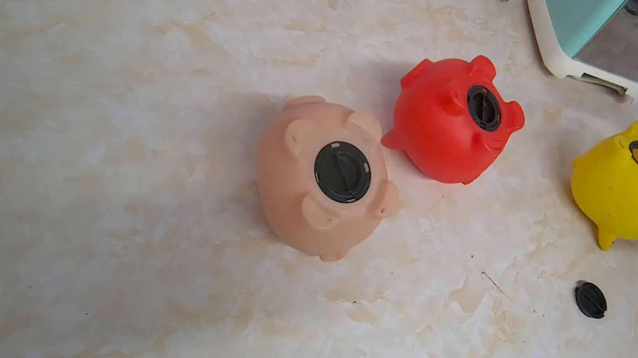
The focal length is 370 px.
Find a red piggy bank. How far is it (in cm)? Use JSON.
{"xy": [455, 121], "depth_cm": 32.8}
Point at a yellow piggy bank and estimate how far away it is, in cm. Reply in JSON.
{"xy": [628, 179], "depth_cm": 39.3}
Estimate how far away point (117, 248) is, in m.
0.29
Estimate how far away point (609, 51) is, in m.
0.52
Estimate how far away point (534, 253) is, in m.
0.42
